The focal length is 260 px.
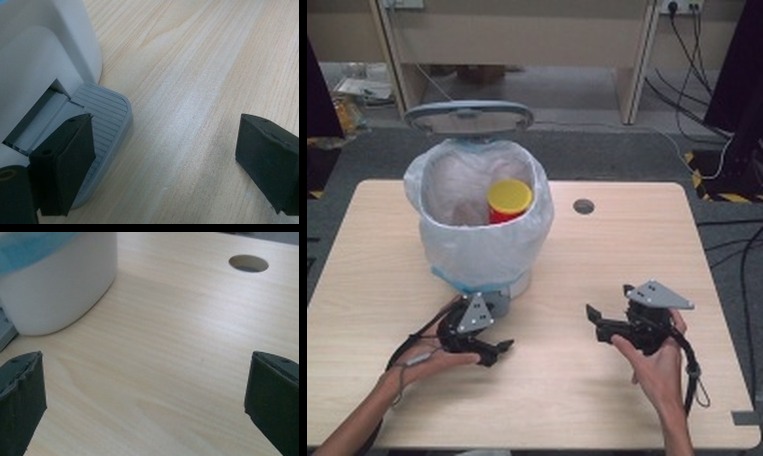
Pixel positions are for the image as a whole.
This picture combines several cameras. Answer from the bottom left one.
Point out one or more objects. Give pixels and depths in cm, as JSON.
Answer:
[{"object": "bin", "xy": [59, 279], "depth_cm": 22.4}]

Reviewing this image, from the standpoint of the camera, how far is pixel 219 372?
0.775 feet

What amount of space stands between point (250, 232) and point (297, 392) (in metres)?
2.028

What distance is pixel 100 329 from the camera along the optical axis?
267 millimetres

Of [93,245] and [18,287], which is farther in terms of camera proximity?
[93,245]

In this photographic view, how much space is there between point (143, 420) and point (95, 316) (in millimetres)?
131

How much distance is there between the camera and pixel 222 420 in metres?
0.204

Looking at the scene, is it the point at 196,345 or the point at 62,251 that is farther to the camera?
the point at 196,345

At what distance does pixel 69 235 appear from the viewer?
0.656 ft

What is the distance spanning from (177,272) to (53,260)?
17.9 cm

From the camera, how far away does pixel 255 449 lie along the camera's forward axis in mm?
191

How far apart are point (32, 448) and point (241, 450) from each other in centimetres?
14.8

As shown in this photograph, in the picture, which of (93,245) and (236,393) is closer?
(236,393)

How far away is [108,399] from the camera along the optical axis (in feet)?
0.691

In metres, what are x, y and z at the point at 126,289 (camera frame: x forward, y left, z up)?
(0.315, 0.028, 0.065)

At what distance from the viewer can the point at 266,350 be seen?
0.258 metres

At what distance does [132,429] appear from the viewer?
7.64 inches

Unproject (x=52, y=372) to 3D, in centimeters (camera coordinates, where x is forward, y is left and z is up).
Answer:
(22.6, 8.6, -2.6)
